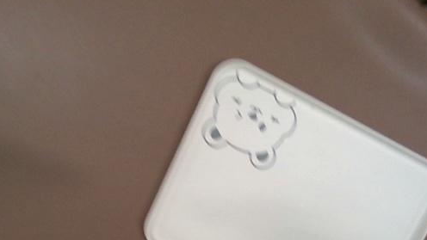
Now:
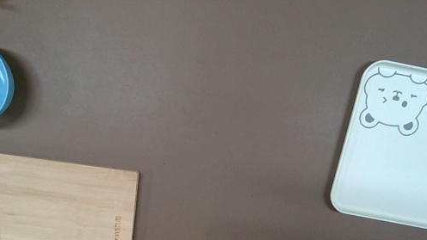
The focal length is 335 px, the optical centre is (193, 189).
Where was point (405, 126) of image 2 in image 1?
[258, 156]
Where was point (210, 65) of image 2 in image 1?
[7, 1]
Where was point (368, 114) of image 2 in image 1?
[214, 128]
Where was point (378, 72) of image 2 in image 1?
[235, 76]
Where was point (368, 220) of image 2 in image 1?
out of view
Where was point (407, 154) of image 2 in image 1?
[255, 192]
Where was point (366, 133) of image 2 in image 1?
[208, 152]
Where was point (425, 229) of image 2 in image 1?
out of view
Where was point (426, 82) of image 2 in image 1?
[292, 105]
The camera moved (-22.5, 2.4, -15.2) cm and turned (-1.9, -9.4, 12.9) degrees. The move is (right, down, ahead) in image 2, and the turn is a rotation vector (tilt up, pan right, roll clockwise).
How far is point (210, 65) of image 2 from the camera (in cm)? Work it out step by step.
In image 1: (7, 1)
Lens distortion: small
Corrected for the turn = (7, 1) rotated by (1.9, 9.4, -12.9) degrees = (36, 40)
Disparity in x = 36 - 210 = -174 px
Pixels from centre = 36 - 193 = -157 px
Depth = (focal length × move right - pixels from centre × move ahead) / disparity = (335 × (-22.5) - (-157) × (-15.2)) / (-174) = (-7537.5 - 2386.4) / (-174) = -9923.9 / (-174) = 57.0 cm
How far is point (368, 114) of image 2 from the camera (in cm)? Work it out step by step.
In image 1: (214, 128)
Lens distortion: small
Corrected for the turn = (214, 128) rotated by (1.9, 9.4, -12.9) degrees = (254, 106)
Disparity in x = 254 - 368 = -114 px
Pixels from centre = 254 - 193 = 61 px
Depth = (focal length × move right - pixels from centre × move ahead) / disparity = (335 × (-22.5) - 61 × (-15.2)) / (-114) = (-7537.5 - (-927.2)) / (-114) = -6610.3 / (-114) = 58.0 cm
